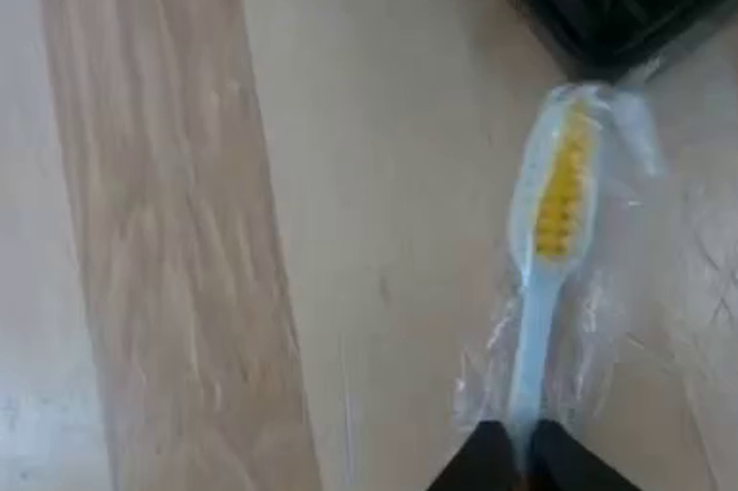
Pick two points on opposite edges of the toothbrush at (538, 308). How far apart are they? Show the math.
True size ≈ 5.8 cm
Edge pixels: (516, 464), (570, 86)
Apparent size = √((570 - 516)² + (464 - 86)²) = 382 px
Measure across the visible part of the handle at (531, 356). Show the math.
True size ≈ 2.8 cm
Edge pixels: (515, 462), (544, 280)
Apparent size = √((544 - 515)² + (462 - 280)²) = 184 px
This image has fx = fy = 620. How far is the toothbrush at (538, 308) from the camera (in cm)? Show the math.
Distance from the camera = focal length · true size / apparent size = 620 · 5.8 / 382 = 9.4 cm
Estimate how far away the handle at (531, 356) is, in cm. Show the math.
Distance from the camera = focal length · true size / apparent size = 620 · 2.8 / 184 = 9.4 cm
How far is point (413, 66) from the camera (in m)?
0.10
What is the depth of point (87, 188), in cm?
10.8
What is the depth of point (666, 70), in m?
0.09
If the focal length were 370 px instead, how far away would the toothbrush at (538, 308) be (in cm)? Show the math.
Distance from the camera = focal length · true size / apparent size = 370 · 5.8 / 382 = 5.6 cm
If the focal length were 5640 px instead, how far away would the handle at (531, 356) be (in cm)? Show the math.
Distance from the camera = focal length · true size / apparent size = 5640 · 2.8 / 184 = 85.8 cm
